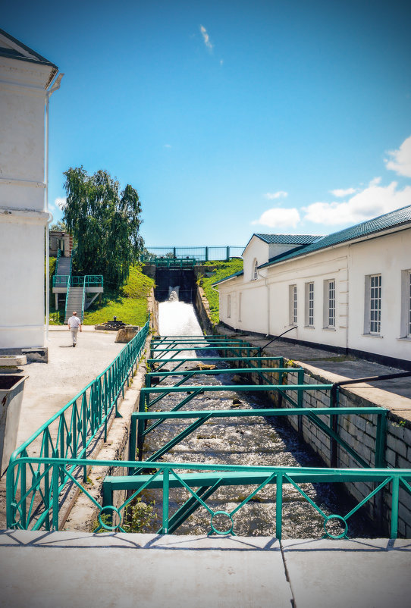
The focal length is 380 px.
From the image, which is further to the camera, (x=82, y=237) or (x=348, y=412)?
(x=82, y=237)

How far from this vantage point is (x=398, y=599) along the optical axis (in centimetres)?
221

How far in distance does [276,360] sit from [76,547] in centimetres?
958

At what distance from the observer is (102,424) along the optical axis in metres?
5.93

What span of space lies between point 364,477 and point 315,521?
2.82 metres

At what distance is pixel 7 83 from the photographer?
34.9 ft

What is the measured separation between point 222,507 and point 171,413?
1.67 meters

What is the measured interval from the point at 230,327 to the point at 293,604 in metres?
22.8

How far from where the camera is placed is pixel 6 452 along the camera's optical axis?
3951 millimetres

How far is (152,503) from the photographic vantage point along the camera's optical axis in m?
6.07

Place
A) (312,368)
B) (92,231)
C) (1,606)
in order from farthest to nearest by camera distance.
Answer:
(92,231), (312,368), (1,606)

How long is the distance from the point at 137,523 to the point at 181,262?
36000 millimetres

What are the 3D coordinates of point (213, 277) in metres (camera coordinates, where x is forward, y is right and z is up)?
(37.62, 0.79, 2.60)

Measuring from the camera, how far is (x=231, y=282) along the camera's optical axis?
956 inches

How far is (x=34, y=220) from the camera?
11141 millimetres

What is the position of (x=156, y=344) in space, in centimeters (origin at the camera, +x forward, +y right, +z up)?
(1627, -210, -174)

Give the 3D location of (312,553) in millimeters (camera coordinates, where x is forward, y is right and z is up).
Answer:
(2615, 735, -1724)

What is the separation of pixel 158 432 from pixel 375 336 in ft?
19.8

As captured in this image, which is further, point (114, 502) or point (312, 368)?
point (312, 368)

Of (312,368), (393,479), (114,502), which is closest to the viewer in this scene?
(393,479)

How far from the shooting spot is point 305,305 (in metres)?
13.9

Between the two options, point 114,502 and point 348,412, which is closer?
point 114,502

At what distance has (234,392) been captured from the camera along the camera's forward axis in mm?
13141
